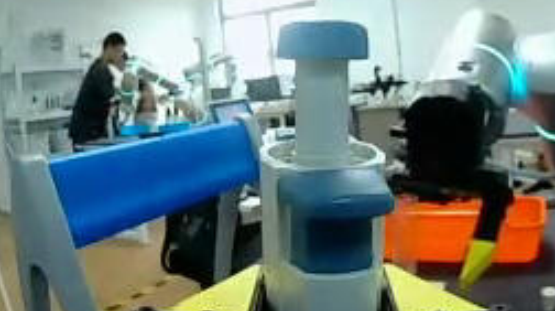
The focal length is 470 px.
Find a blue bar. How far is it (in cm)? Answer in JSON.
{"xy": [113, 188], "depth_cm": 33.7}
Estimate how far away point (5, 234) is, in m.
3.233
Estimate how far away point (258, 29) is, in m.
5.956
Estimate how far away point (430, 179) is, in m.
0.408
